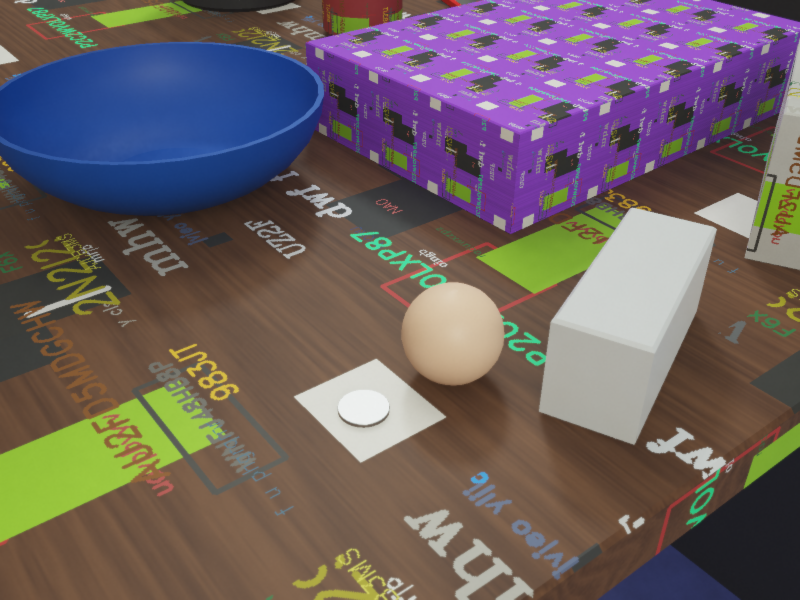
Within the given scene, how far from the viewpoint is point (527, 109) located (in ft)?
1.422

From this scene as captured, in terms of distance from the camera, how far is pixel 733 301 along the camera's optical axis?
392 mm

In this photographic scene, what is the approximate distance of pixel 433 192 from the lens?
0.476 meters

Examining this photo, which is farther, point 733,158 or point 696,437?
point 733,158

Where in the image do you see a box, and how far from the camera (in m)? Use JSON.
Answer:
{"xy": [548, 94], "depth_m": 0.451}

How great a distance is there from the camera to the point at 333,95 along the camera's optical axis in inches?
20.36

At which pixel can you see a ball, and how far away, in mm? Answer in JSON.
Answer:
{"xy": [452, 333], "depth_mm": 316}

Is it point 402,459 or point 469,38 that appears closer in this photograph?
point 402,459

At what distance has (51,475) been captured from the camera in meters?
0.299

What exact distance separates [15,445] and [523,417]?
0.609ft

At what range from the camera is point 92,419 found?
32.3 centimetres

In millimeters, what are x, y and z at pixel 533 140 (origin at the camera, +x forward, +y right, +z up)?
(418, 65, 77)

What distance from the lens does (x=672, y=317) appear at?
0.306 meters

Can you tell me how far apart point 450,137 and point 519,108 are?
39 millimetres

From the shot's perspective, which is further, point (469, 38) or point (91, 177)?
point (469, 38)

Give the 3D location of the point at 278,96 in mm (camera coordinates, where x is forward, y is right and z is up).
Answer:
(516, -73, 122)

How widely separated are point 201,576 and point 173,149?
1.023ft

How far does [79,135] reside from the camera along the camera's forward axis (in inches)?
19.76

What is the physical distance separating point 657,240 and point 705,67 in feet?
0.632
